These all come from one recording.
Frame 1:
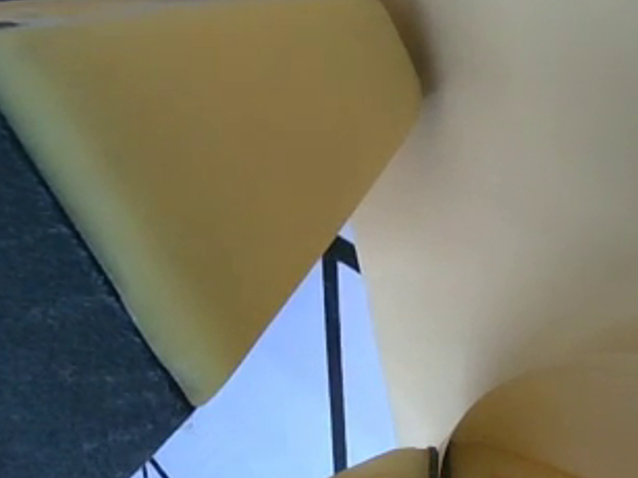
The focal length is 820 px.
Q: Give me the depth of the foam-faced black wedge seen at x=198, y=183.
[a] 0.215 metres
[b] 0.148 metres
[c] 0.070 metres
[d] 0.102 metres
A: c
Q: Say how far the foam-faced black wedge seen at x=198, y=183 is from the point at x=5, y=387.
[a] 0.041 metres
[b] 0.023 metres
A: b
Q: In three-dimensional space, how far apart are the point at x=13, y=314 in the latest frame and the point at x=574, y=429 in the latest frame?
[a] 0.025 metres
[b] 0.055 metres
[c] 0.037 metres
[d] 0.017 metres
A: b
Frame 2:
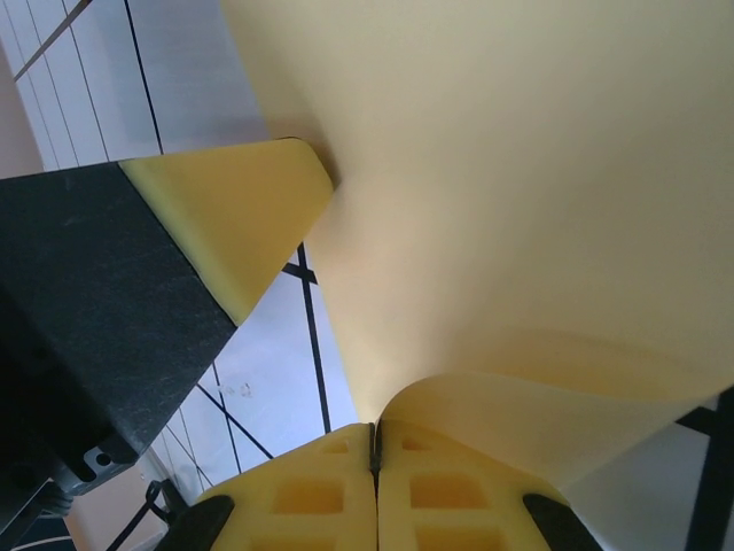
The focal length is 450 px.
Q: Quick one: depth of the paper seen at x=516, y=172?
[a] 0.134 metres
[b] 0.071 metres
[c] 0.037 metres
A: b
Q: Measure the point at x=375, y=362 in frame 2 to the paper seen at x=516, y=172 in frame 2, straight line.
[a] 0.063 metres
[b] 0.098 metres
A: a
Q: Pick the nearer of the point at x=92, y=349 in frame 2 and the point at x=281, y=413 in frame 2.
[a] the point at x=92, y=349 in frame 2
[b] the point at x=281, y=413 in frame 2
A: a
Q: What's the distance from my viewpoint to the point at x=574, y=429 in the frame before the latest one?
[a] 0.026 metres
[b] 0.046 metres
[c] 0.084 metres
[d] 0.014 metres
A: c
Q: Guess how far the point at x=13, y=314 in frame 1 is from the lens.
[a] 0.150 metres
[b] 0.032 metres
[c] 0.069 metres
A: c
